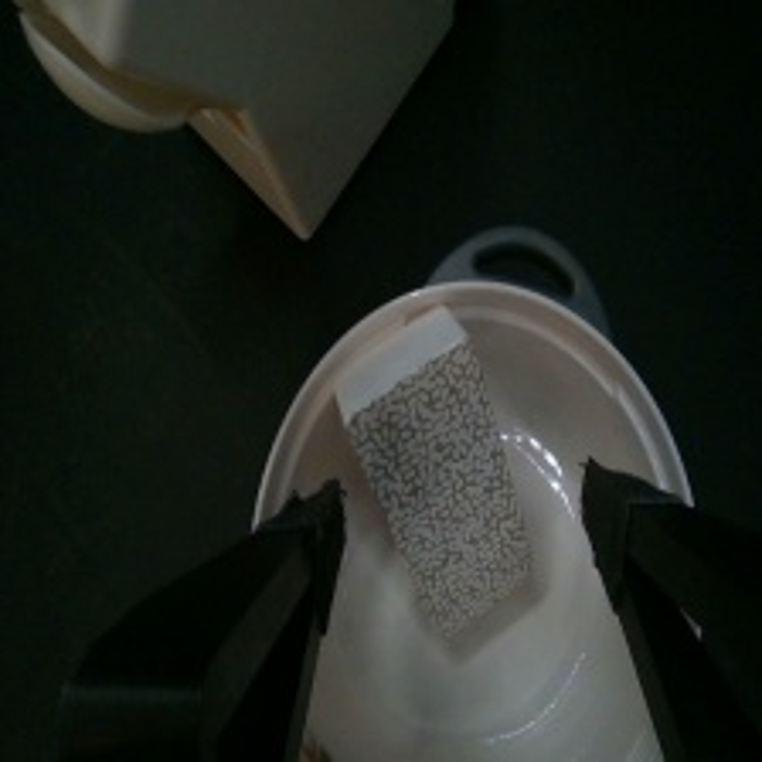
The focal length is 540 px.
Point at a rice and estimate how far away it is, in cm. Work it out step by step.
Location: (443, 494)
Endpoints: (382, 503), (501, 453)
Size in pixels = √((501 − 382)² + (503 − 453)²) = 129 px
True size ≈ 3.4 cm
Depth = focal length × true size ÷ size in pixels = 540 × 3.4 ÷ 129 = 14.2 cm
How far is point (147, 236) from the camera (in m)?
0.212
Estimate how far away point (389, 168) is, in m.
0.209
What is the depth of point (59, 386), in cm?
20.4
